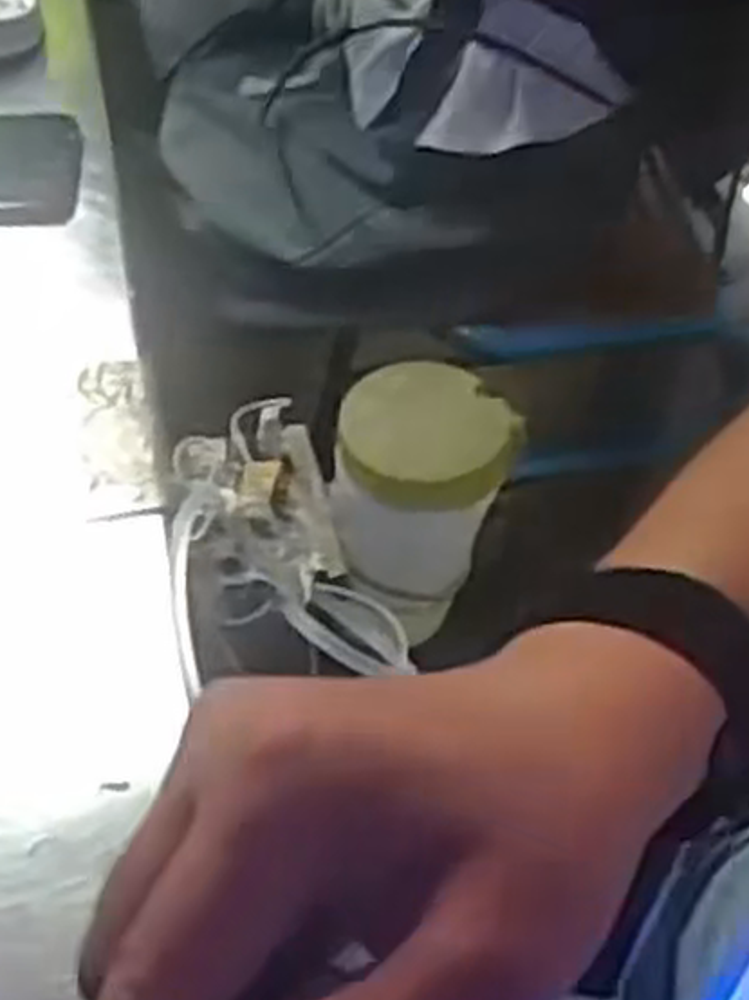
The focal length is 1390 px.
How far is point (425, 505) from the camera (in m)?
0.606
